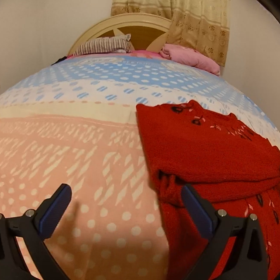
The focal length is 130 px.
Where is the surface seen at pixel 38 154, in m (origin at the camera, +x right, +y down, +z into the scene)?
(-0.157, 0.020, 0.158)

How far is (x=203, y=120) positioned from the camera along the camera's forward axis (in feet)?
0.893

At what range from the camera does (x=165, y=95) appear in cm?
34.2

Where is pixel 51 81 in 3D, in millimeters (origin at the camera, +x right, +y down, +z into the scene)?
(-349, -245, 404)

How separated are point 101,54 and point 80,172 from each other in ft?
4.206

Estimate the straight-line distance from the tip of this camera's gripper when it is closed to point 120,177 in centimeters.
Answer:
2.7

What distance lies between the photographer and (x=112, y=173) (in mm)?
156

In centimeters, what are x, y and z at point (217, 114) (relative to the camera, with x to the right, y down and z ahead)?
(20.9, -6.9, 30.6)

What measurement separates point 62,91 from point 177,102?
31.9 centimetres

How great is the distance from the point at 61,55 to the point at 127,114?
1.924 metres

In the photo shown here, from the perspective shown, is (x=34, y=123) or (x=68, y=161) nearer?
(x=68, y=161)

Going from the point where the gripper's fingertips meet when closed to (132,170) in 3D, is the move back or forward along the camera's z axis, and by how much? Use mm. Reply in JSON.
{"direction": "forward", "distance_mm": 34}

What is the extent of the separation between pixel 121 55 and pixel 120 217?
118.8cm

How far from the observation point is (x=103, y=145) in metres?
0.190

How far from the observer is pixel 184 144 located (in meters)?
0.190

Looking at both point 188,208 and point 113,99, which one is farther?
point 113,99

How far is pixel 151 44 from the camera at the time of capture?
127.4 centimetres

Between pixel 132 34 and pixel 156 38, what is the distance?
28.9 centimetres

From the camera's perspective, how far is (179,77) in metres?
0.544

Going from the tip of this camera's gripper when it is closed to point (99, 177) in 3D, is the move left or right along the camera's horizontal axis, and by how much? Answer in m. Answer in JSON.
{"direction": "left", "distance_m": 0.033}

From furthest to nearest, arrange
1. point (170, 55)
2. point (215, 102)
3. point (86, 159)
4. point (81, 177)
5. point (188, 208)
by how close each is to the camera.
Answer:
point (170, 55) → point (215, 102) → point (86, 159) → point (81, 177) → point (188, 208)

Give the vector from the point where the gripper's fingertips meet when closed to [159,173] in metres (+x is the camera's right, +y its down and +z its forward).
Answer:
(0.038, -0.005, 0.011)

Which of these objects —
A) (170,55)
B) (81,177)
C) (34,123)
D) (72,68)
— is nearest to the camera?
(81,177)

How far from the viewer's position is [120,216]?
4.58 inches

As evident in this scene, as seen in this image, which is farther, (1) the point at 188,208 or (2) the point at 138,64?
(2) the point at 138,64

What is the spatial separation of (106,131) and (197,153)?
14.6 centimetres

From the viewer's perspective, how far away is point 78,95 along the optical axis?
297mm
